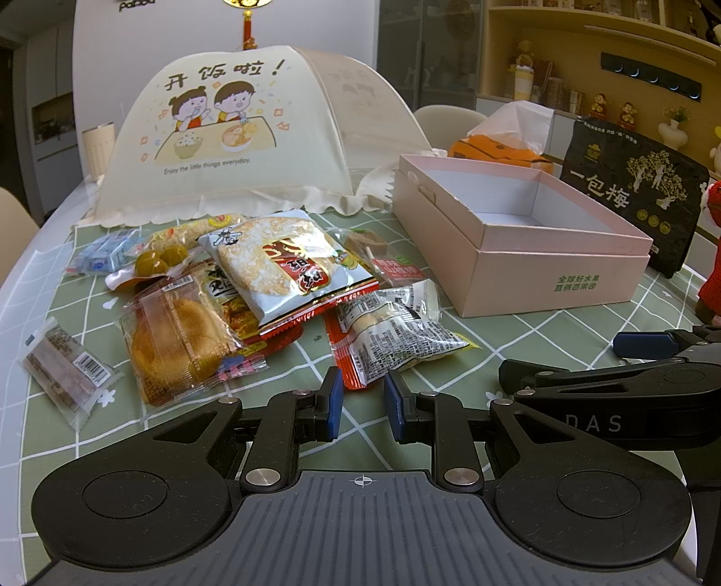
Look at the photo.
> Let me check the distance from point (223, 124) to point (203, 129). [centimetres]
2.8
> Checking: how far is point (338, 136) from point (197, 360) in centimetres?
32.7
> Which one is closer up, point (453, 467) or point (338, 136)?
point (453, 467)
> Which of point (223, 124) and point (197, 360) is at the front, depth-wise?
point (197, 360)
